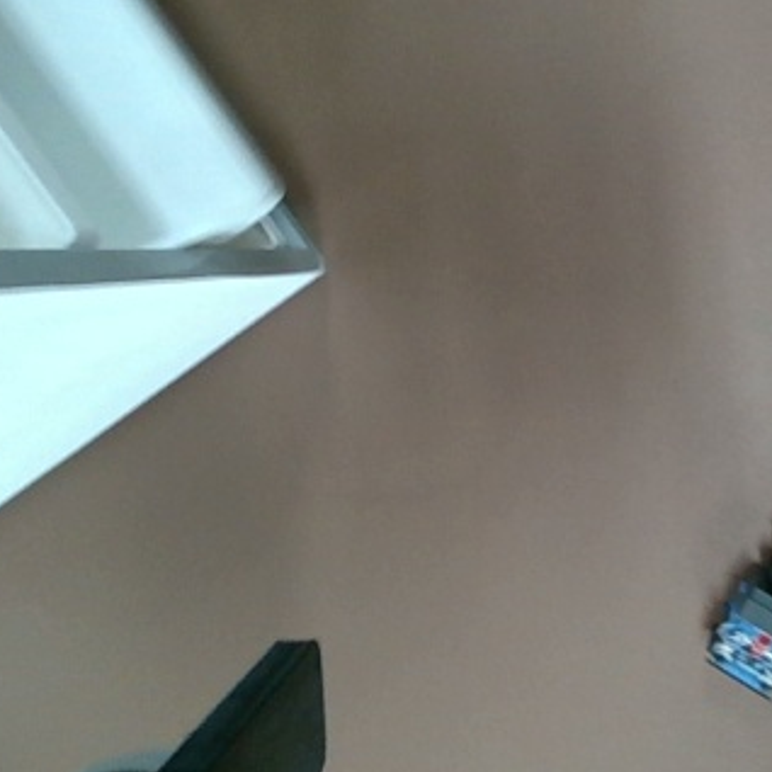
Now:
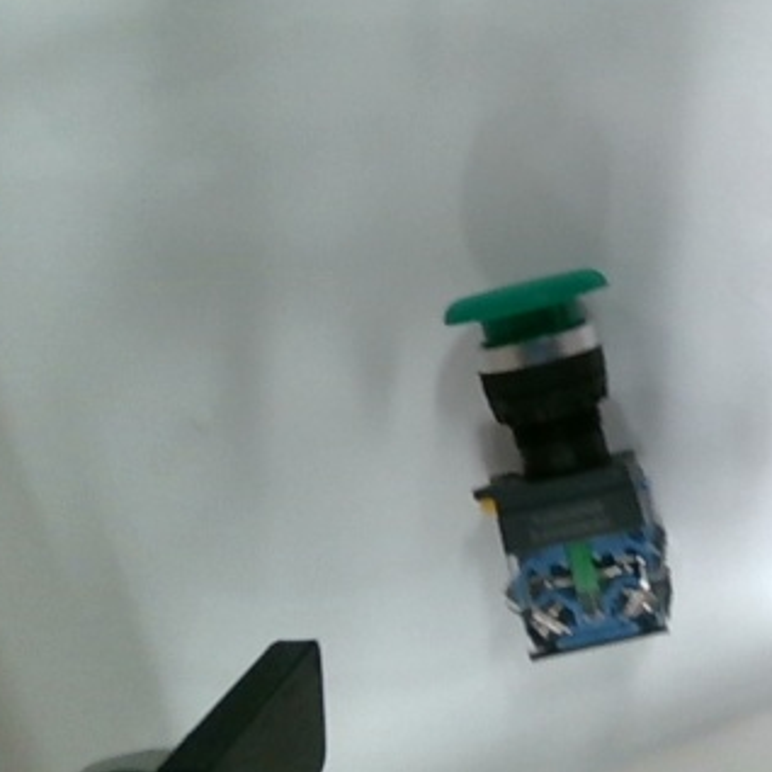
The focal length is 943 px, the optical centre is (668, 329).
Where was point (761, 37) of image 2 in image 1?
out of view
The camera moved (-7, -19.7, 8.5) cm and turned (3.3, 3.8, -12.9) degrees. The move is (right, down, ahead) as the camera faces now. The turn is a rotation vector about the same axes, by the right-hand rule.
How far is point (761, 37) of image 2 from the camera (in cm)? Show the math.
In image 1: out of view, so can't triangulate
Depth ≈ 29.5 cm
